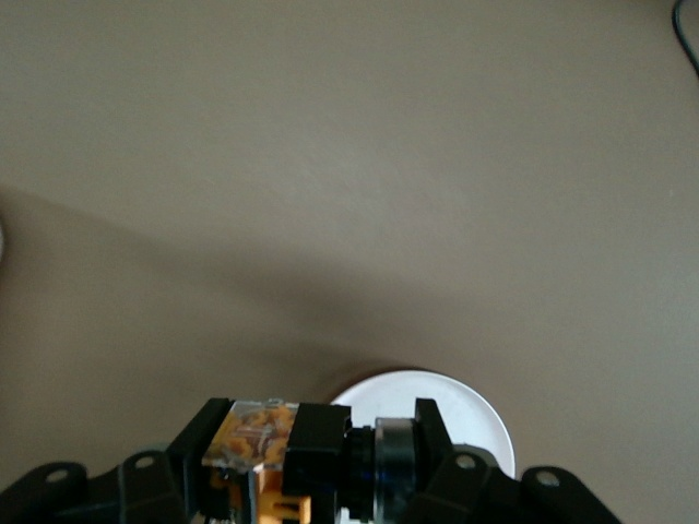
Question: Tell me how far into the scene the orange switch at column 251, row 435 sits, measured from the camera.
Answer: 5.3 inches

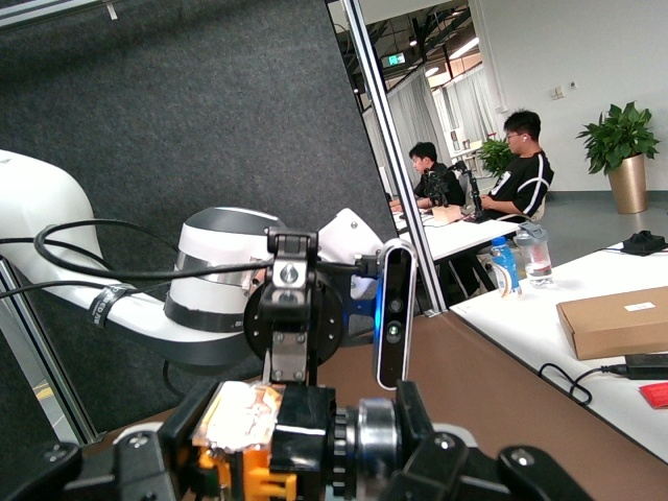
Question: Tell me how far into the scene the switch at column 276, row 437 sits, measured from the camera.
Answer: 4.9 inches

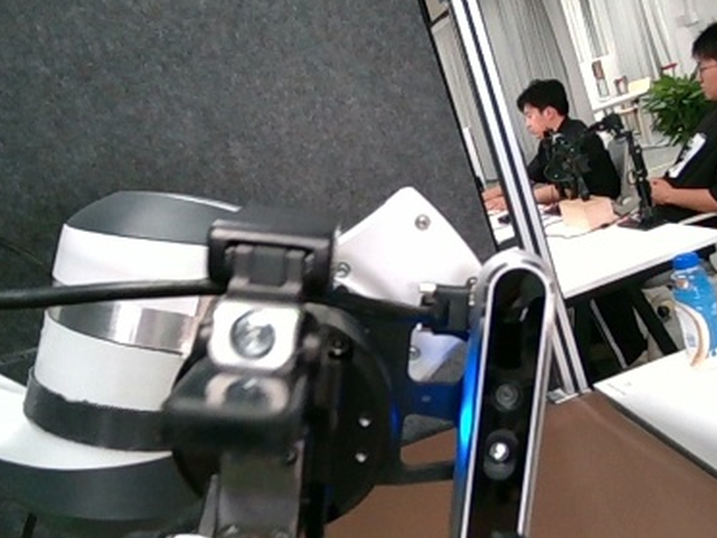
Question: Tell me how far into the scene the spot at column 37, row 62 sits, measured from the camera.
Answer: 48.2 inches

